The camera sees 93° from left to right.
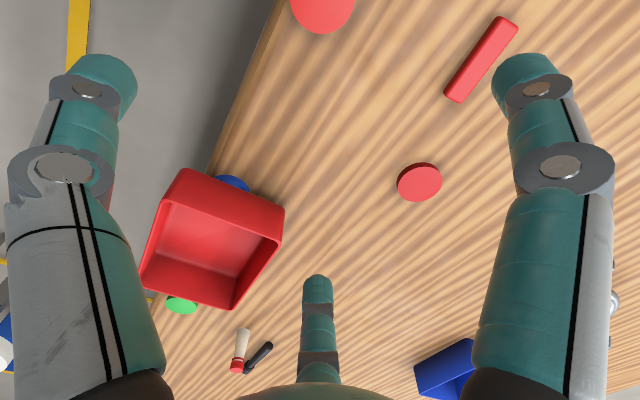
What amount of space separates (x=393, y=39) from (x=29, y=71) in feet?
4.135

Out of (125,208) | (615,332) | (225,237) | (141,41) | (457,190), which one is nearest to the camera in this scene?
(457,190)

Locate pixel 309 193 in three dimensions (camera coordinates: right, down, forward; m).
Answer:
(-0.011, -0.007, 0.322)

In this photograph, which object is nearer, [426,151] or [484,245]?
[426,151]

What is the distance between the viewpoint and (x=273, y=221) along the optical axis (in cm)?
29.4

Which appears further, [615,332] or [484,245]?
[615,332]

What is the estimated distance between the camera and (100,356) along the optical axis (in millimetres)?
46

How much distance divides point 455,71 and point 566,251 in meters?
0.229

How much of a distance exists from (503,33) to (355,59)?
10.5 cm

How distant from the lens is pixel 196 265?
1.223 ft

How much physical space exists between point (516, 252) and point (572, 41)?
10.35 inches

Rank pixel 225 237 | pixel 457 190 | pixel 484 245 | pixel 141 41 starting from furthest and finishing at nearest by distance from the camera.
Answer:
pixel 141 41
pixel 484 245
pixel 225 237
pixel 457 190

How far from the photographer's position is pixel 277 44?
0.230 meters

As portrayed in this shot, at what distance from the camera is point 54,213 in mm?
57

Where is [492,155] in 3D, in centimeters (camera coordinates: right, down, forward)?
(16.6, -4.3, 29.3)

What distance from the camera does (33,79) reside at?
98.5cm

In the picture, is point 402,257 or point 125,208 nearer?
point 402,257

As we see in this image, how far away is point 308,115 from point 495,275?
228 millimetres

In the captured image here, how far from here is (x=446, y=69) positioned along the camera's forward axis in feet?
0.795

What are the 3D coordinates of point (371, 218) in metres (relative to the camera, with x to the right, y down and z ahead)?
(0.058, 0.021, 0.345)

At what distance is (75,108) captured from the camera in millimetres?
78

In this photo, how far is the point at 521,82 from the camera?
0.306ft

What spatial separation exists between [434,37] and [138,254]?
1.691 m
